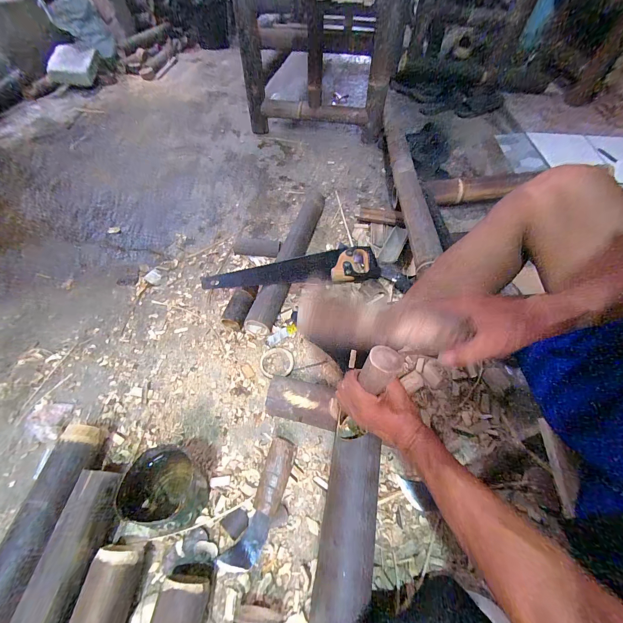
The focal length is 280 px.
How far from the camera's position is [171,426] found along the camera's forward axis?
552mm

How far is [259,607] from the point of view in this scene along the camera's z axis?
0.398 metres

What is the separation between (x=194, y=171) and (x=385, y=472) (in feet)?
3.960

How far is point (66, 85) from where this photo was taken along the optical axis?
137.8 cm

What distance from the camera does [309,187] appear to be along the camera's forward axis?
1040 mm

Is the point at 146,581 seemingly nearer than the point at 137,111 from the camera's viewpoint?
Yes

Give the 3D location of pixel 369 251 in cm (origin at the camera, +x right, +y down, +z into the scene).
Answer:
(16.5, -17.2, 79.9)

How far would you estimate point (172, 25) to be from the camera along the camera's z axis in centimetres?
168.6

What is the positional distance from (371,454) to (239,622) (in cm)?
26.7

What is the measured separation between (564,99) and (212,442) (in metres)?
1.827

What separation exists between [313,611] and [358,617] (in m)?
0.055

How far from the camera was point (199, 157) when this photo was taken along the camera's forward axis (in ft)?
3.816

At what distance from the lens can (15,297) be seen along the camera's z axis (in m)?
0.719

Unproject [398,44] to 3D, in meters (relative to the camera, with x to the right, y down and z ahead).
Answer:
(0.310, -0.955, 1.002)

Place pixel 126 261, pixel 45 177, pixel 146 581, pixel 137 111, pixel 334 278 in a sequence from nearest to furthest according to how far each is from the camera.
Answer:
1. pixel 146 581
2. pixel 334 278
3. pixel 126 261
4. pixel 45 177
5. pixel 137 111

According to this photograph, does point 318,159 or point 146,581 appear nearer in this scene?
point 146,581

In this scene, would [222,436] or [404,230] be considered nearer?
[222,436]

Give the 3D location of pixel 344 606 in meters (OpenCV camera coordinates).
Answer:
(0.041, 0.366, 0.347)

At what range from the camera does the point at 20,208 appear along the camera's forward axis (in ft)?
3.037

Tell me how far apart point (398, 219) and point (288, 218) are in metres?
0.363

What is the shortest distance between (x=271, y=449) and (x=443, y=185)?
35.66 inches

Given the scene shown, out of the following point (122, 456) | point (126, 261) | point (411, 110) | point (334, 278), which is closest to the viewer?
point (122, 456)

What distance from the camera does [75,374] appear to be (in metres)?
0.609
